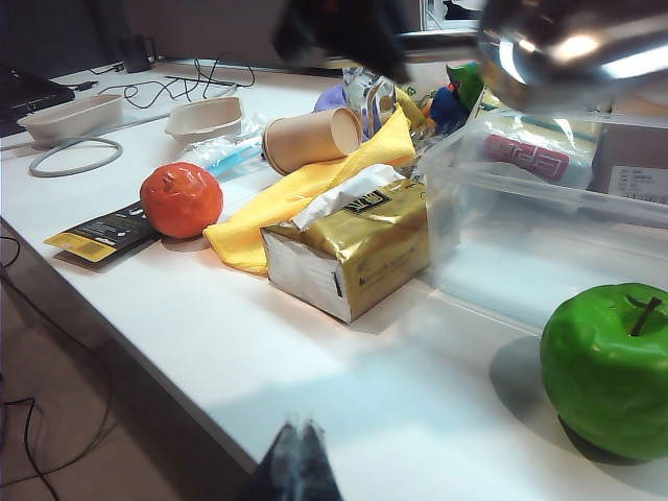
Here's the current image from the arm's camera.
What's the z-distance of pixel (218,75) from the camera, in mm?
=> 1201 mm
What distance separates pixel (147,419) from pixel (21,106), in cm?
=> 81.3 cm
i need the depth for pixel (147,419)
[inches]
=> 49.8 in
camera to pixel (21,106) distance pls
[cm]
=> 102.3 cm
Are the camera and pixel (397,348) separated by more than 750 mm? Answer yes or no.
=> no
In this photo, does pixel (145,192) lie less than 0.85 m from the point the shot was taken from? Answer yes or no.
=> yes
